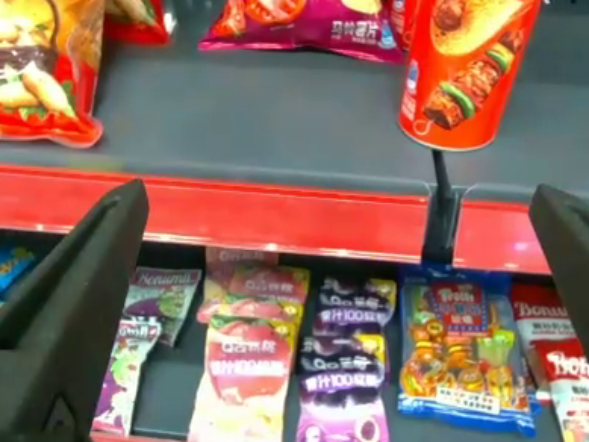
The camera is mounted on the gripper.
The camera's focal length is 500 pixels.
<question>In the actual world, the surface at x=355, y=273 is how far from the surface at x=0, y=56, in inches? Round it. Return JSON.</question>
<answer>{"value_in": 21}</answer>
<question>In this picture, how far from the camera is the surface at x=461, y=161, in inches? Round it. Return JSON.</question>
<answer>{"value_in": 12}</answer>
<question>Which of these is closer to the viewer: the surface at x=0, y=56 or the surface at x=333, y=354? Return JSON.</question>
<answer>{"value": "surface at x=0, y=56"}</answer>
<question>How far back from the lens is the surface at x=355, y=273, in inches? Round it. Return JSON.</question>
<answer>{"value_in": 29}</answer>
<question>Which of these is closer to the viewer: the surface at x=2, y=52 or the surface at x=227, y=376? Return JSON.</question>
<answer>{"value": "surface at x=2, y=52"}</answer>
